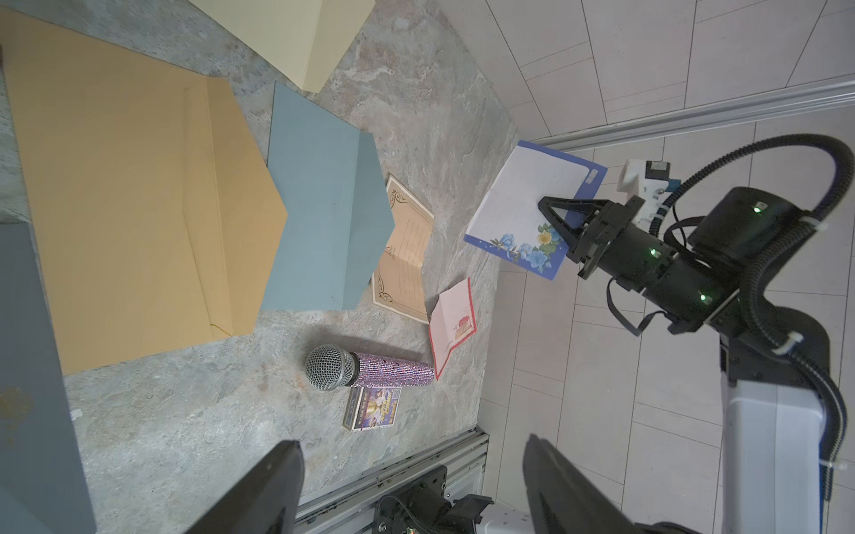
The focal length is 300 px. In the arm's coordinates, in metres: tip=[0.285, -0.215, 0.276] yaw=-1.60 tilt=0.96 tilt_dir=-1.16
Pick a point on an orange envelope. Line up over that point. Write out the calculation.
Orange envelope: at (130, 207)
Where the gripper would land: (174, 323)
Offset right in the picture ≈ -0.022 m
Offset up in the picture ≈ 0.089 m
Picture right, in the arm's axes = (cos(yaw), sin(yaw)) = (cos(-1.60), sin(-1.60)) = (-0.029, -1.000)
Picture up, in the arm's axes = (-sin(yaw), cos(yaw)) = (1.000, -0.029)
Move = offset right * picture right + offset up * picture up = -0.022 * (-0.029, -1.000) + 0.089 * (1.000, -0.029) = (0.090, 0.019) m
Goal = tip + move = (0.285, -0.215) + (0.090, 0.019) = (0.375, -0.196) m
Distance to move = sqrt(0.090^2 + 0.019^2) = 0.092 m
Already lined up (within 0.02 m)? 0.092 >= 0.02, so no
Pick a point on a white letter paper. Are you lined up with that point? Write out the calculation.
White letter paper: at (518, 204)
Where the gripper would land: (174, 323)
Offset right in the picture ≈ 0.316 m
Offset up in the picture ≈ 0.109 m
Picture right, in the arm's axes = (cos(yaw), sin(yaw)) = (cos(-1.60), sin(-1.60)) = (-0.029, -1.000)
Picture up, in the arm's axes = (-sin(yaw), cos(yaw)) = (1.000, -0.029)
Move = offset right * picture right + offset up * picture up = 0.316 * (-0.029, -1.000) + 0.109 * (1.000, -0.029) = (0.100, -0.319) m
Goal = tip + move = (0.285, -0.215) + (0.100, -0.319) = (0.385, -0.534) m
Distance to move = sqrt(0.100^2 + (-0.319)^2) = 0.334 m
Lined up (within 0.02 m)? 0.334 >= 0.02, so no
